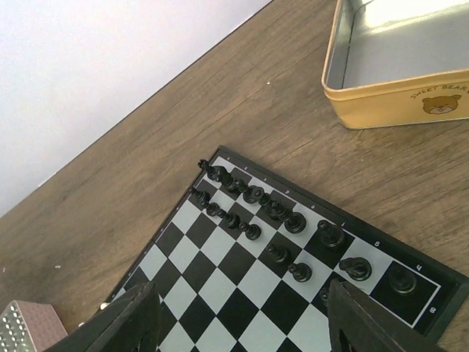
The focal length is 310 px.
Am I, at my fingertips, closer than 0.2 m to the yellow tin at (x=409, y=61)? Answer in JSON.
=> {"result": false}
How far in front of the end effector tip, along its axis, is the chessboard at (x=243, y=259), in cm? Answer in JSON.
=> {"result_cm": 16.5}
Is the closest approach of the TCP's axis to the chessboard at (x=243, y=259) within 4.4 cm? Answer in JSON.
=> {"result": false}
